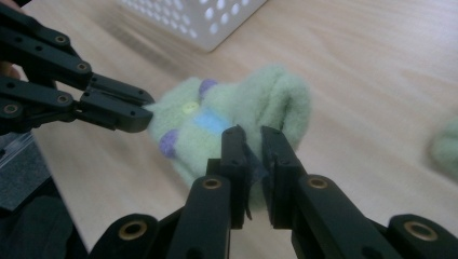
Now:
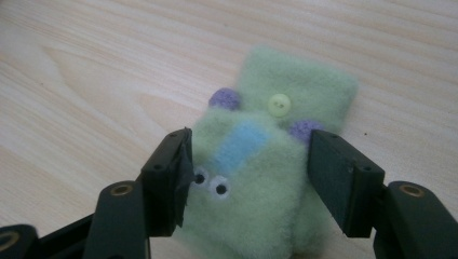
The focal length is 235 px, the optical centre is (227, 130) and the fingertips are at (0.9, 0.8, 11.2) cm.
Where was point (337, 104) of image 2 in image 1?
out of view
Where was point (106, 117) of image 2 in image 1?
[370, 79]
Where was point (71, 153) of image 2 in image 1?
[339, 99]
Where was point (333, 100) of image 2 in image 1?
out of view
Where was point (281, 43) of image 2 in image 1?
out of view
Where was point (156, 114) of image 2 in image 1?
[423, 83]
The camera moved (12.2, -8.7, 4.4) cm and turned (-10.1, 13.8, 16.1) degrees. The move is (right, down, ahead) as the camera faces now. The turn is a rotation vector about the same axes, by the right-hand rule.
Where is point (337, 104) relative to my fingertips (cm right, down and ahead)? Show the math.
Match in image 1: out of view, so can't triangulate
Depth by eye ≈ 12.2 cm
Right of the camera = (x − centre x) × depth ÷ focal length = (337 − 227) × 12.2 ÷ 235 = 5.7 cm
Down from the camera = (y − centre y) × depth ÷ focal length = (104 − 130) × 12.2 ÷ 235 = -1.3 cm
Offset = (right, down, depth) − fingertips = (5.7, -1.3, 12.2) − (0.9, 0.8, 11.2) = (4.8, -2.1, 1.0) cm
Between the fingers? no
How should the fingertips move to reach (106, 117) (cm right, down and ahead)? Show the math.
Match in image 1: (370, 79)
Lens distortion: small
With the camera's turn undone = (370, 79) rotated by (10.1, -13.8, -16.1) degrees = (284, 12)
Disparity in x = 284 − 106 = 178 px
Pixels from centre = 284 − 227 = 57 px
Depth = (focal length × move right − pixels from centre × move ahead) ÷ disparity = (235 × 12.2 − 57 × 4.4) ÷ 178 = (2867 − 250.8) ÷ 178 = 2616.2 ÷ 178 = 14.7 cm
Right of the camera = (x − centre x) × depth ÷ focal length = (106 − 227) × 14.7 ÷ 235 = -7.6 cm
Down from the camera = (y − centre y) × depth ÷ focal length = (117 − 130) × 14.7 ÷ 235 = -0.8 cm
Offset = (right, down, depth) − fingertips = (-7.6, -0.8, 14.7) − (0.9, 0.8, 11.2) = (-8.5, -1.6, 3.5) cm
Between the fingers? no
